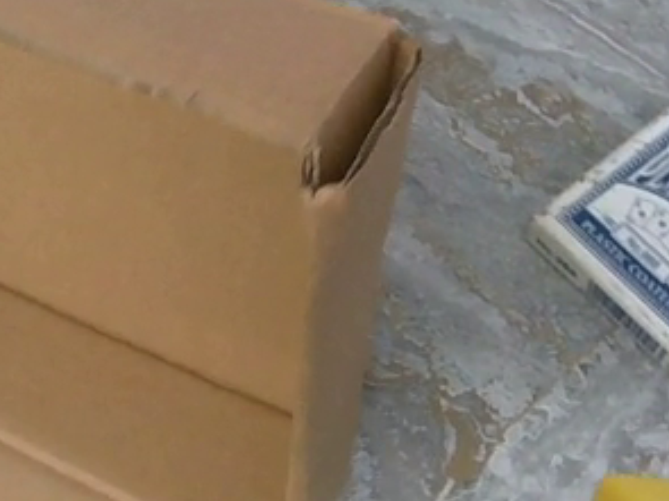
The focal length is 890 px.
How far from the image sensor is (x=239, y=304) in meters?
0.267

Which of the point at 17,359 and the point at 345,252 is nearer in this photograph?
the point at 345,252

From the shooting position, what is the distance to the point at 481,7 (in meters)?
0.374

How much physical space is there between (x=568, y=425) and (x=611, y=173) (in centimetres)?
8.8

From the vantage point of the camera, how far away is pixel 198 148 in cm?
22.4

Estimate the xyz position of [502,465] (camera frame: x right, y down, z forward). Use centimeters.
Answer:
(5.3, 6.9, 29.9)

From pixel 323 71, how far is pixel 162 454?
6.77 inches

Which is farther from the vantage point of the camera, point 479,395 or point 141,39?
point 479,395

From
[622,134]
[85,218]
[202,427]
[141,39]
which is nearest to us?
[141,39]

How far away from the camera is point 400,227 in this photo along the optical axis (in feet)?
1.099

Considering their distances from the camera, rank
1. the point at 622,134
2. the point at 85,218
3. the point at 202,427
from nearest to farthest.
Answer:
the point at 85,218 → the point at 202,427 → the point at 622,134

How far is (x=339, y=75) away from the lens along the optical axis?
0.536 feet

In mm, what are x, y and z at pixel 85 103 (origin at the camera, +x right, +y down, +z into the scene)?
(-66, -39, 228)

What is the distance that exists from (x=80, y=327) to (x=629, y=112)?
22.2 cm

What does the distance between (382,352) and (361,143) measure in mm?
162

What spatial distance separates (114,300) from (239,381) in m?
0.050

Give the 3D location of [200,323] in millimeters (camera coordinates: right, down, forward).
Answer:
(-43, 23, 282)

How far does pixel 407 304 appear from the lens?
1.058 feet

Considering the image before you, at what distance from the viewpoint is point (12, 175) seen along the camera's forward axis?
26.5cm

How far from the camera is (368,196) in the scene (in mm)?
172

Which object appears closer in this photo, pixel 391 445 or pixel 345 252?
pixel 345 252

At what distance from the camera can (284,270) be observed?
24.9 centimetres
